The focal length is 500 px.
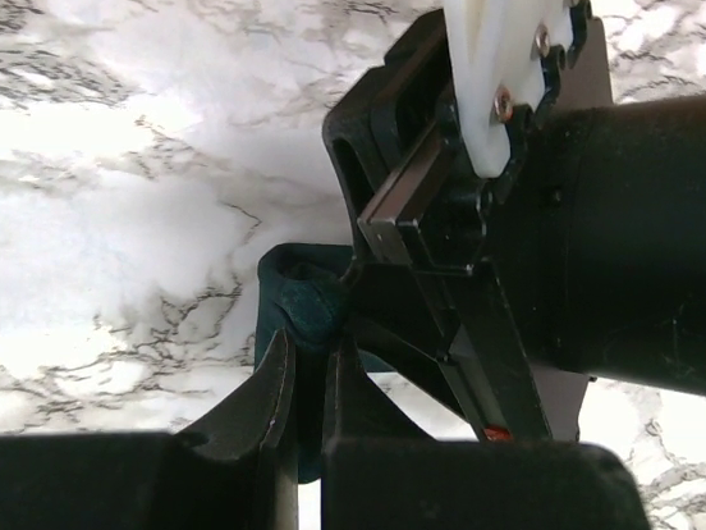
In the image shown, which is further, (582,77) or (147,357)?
(147,357)

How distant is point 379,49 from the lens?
19.5 cm

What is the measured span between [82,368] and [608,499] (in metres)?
0.196

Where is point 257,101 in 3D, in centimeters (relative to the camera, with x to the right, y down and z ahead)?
(-3.5, -6.0, 18.5)

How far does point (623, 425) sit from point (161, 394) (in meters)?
0.244

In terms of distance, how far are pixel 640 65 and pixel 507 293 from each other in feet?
0.685

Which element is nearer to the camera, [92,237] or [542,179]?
[542,179]

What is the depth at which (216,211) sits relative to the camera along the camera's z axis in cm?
18.9

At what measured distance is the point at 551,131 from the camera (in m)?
0.091

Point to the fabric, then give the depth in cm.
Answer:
[298, 305], 13.8 cm

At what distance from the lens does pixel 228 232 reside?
19.2 cm

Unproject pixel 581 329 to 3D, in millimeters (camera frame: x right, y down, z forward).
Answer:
(41, 12, 91)

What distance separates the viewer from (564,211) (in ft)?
0.289

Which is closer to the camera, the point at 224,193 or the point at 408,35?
the point at 408,35

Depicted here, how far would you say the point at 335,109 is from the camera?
9.2 cm

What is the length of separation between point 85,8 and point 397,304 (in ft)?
0.459

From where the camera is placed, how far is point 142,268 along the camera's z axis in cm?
18.5

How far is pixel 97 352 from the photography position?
18.5 centimetres
